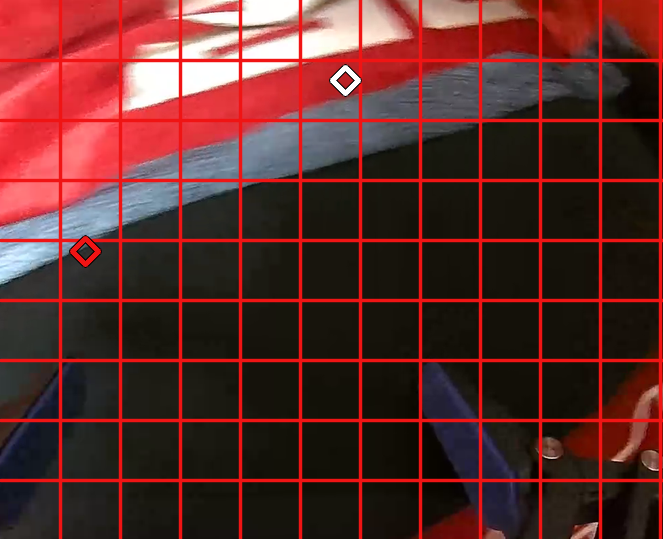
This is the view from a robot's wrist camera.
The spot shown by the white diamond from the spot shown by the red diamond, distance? 155 mm
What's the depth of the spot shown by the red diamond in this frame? 158 mm
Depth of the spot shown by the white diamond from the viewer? 207 mm
